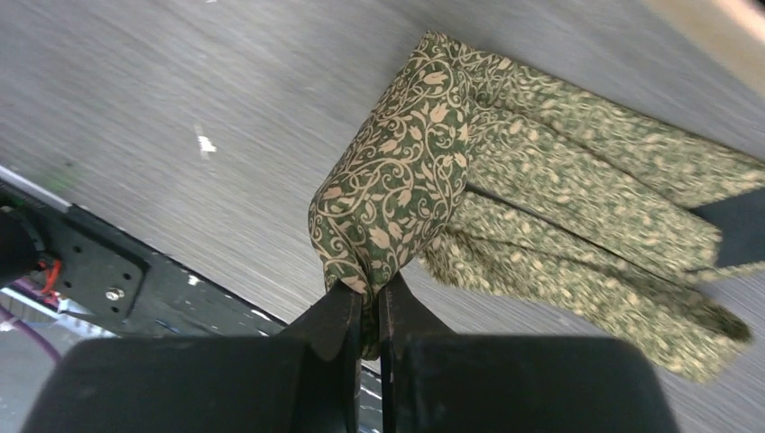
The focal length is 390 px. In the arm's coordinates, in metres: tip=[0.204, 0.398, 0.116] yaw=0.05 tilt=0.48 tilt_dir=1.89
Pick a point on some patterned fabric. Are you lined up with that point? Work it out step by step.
Patterned fabric: pixel (622, 193)
Spot straight below the gripper: (394, 186)
Error right in the picture: about 0.129 m
Error up in the picture: about 0.004 m
Picture right, in the arm's axes = (cos(yaw), sin(yaw)) = (cos(0.05), sin(0.05)) = (0.999, 0.050)
Picture up, in the arm's axes = (-sin(yaw), cos(yaw)) = (-0.050, 0.999)
Move = error right * picture right + error up * picture up = 0.129 * (0.999, 0.050) + 0.004 * (-0.050, 0.999) = (0.129, 0.010) m
New position = tip + move = (0.204, 0.398) + (0.129, 0.010) = (0.333, 0.408) m
Length of the move = sqrt(0.129^2 + 0.010^2) = 0.129 m
Lined up (within 0.02 m)? 0.129 >= 0.02, so no
